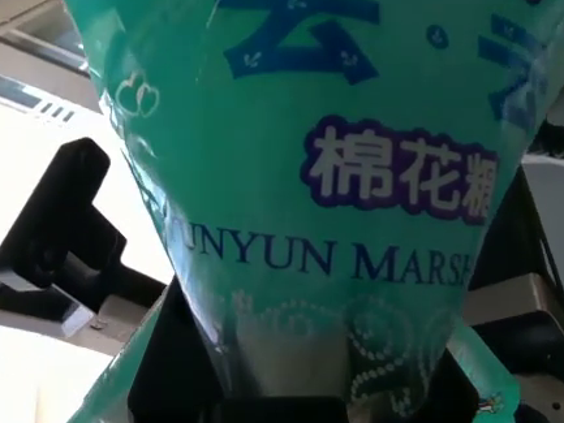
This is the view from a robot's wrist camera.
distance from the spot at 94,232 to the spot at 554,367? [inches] 20.9 in
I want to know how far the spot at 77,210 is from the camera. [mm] 252 mm
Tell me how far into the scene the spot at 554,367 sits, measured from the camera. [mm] 523 mm
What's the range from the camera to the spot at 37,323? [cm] 33.5 cm
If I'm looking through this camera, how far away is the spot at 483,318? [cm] 57.4 cm
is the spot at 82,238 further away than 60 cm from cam no
